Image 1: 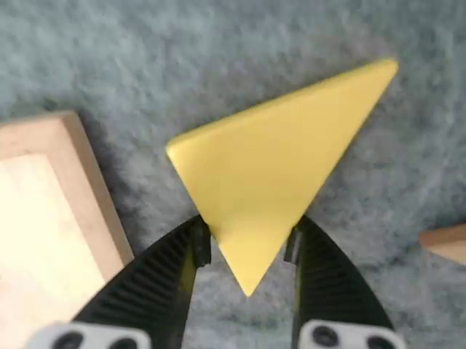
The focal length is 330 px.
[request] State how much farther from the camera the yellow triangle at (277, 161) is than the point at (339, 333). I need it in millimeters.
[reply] 29 mm
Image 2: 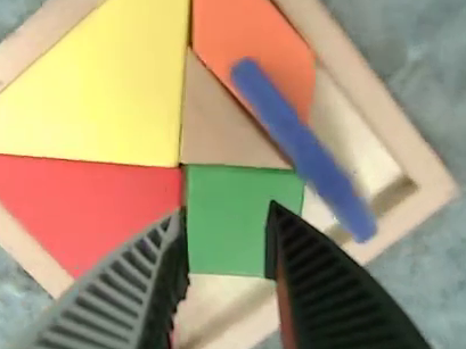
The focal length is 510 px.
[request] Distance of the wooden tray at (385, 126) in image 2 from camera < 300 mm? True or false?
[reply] True
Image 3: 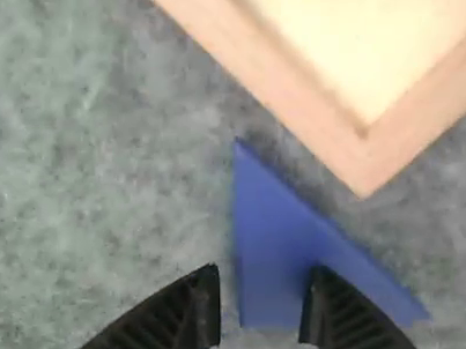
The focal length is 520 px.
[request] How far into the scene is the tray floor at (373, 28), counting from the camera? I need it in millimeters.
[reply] 110 mm
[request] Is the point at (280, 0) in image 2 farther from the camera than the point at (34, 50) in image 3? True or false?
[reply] True
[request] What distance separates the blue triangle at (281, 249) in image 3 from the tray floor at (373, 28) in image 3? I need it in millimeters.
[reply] 54 mm
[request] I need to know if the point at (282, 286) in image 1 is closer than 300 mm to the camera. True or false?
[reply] True
